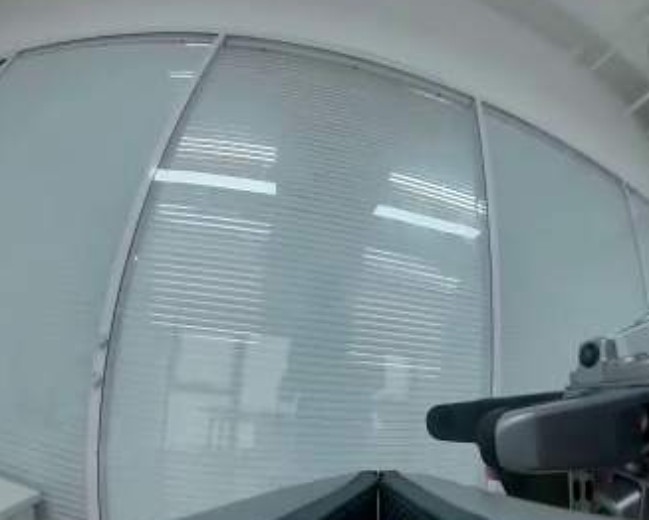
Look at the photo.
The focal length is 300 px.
Prompt: How far is the spot at pixel (292, 288) from where the picture was taken? Answer in inches.
Response: 32.5 inches.

Prompt: How far is the spot at pixel (191, 211) from where the picture was taken? Answer in inches.
Response: 34.3 inches.

Prompt: How far is the spot at pixel (320, 443) from where the picture was taken? Answer in inches.
Response: 27.0 inches.

Prompt: How far is the spot at pixel (574, 120) from where the picture was taken? Answer in inches.
Response: 54.8 inches.

Prompt: How far is the spot at pixel (425, 260) from where the picture was taken? Answer in inches.
Response: 35.7 inches.

